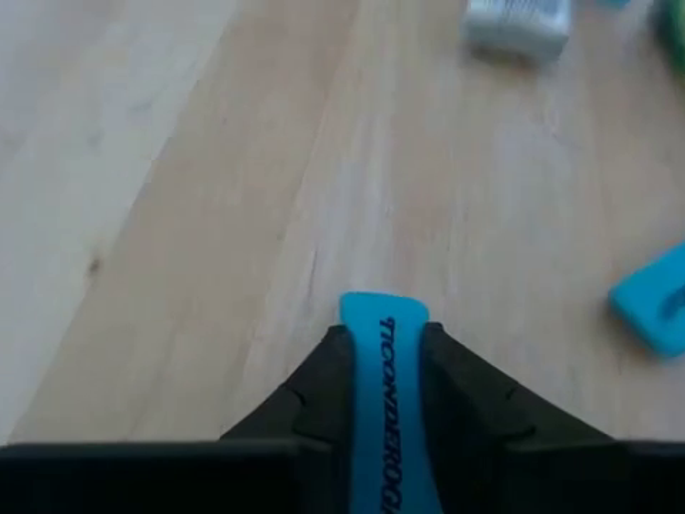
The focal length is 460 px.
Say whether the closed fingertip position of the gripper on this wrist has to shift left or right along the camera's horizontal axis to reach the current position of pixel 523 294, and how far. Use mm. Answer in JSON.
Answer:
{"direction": "right", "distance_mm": 41}

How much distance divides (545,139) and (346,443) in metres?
0.13

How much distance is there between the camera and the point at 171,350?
11.6cm

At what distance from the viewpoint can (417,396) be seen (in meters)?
0.09

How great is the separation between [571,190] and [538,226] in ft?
0.07

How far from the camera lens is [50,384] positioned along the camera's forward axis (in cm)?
11.0

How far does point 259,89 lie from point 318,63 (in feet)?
0.09

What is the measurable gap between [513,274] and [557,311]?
0.050 ft

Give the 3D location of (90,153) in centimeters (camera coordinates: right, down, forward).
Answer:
(-8.1, -3.3, 14.8)

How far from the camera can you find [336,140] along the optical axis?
15.6 cm

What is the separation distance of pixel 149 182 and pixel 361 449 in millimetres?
104

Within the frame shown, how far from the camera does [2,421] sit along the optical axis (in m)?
0.10

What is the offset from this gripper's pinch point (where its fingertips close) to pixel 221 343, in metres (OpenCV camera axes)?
(-0.040, 0.001, 0.008)

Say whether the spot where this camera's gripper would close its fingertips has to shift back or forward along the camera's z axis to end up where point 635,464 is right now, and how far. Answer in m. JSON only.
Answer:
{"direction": "back", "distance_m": 0.074}

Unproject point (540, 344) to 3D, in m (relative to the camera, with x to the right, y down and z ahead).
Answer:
(0.052, 0.023, 0.122)

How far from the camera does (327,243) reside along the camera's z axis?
13.5 centimetres

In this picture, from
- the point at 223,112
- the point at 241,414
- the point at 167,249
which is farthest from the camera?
the point at 223,112

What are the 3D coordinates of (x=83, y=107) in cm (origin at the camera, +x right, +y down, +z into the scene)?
(-9.0, -5.2, 15.8)

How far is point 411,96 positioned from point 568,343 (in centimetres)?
10.0

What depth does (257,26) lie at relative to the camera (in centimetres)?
18.6

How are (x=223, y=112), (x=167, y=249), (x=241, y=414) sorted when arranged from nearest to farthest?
(x=241, y=414) < (x=167, y=249) < (x=223, y=112)

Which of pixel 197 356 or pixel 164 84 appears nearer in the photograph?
pixel 197 356

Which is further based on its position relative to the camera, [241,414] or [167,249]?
[167,249]

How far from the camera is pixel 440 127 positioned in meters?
0.16

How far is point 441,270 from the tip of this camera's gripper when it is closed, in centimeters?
3.4

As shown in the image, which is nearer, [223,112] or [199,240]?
[199,240]

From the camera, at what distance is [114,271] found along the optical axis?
4.98 inches
